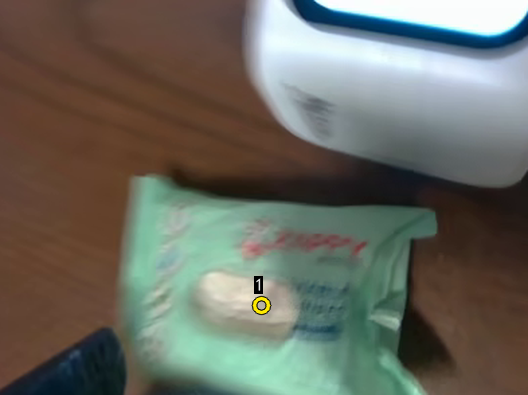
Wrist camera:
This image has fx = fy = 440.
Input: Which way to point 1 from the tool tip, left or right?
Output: Left
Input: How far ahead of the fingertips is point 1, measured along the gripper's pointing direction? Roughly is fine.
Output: About 0.07 meters
